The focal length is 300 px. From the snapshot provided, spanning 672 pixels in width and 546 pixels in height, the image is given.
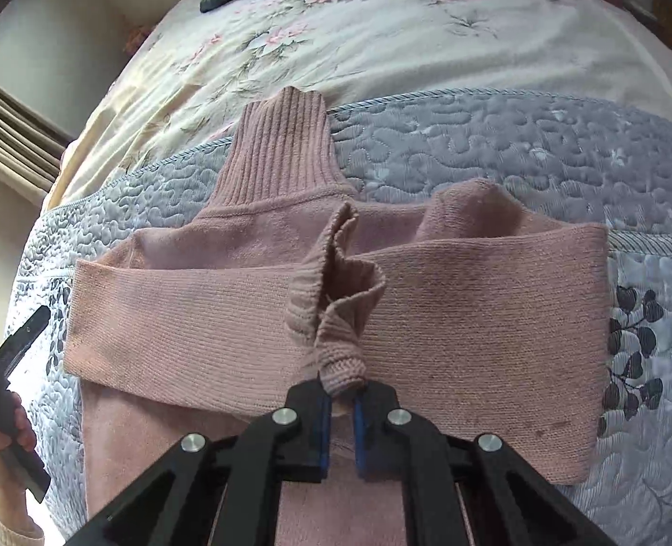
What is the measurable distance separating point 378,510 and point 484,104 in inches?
12.86

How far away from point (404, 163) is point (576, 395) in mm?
205

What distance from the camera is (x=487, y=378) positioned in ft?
0.44

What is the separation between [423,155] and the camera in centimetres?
21.9

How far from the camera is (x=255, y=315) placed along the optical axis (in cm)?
20.2

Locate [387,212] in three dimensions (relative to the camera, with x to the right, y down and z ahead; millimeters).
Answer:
(35, -41, 196)

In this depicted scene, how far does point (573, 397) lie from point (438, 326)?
0.09 metres

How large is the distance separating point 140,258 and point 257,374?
0.22 metres

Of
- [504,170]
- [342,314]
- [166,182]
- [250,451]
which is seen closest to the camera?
[250,451]

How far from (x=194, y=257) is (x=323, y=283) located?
0.19 m

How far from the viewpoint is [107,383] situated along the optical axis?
0.738ft

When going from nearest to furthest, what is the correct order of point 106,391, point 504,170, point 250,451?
point 250,451 < point 504,170 < point 106,391

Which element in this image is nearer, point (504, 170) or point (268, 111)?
point (504, 170)

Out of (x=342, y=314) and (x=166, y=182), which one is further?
(x=166, y=182)

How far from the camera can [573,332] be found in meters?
0.12

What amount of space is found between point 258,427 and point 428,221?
0.482ft

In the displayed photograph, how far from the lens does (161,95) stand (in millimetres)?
426

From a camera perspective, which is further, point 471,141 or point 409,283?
point 471,141

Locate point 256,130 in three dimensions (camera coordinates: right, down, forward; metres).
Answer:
(-0.080, -0.145, 0.264)

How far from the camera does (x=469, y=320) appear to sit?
14.7 centimetres

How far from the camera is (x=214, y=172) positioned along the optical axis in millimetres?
307

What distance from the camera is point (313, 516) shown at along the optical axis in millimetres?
145

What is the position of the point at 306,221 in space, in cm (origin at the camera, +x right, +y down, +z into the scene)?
(-2.2, -3.9, 22.0)
